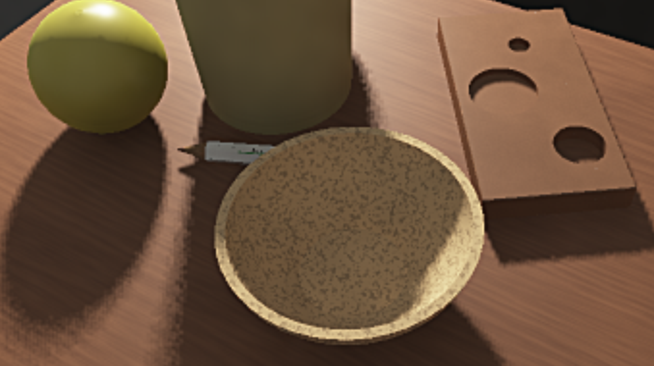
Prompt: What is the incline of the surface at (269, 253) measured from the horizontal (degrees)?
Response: 46°

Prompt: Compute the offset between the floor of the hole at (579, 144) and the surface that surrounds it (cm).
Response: 1 centimetre

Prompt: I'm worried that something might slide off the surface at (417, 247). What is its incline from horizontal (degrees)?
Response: 42°

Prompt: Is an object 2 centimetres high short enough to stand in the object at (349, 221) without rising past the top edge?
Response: Yes

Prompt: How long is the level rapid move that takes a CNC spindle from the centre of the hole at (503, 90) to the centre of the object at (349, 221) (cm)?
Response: 13 centimetres

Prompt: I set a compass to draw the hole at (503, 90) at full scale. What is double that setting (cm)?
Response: 4 centimetres

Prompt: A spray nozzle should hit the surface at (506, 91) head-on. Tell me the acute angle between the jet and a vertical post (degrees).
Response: 0°

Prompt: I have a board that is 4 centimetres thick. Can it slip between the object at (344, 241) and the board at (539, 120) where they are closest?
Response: No

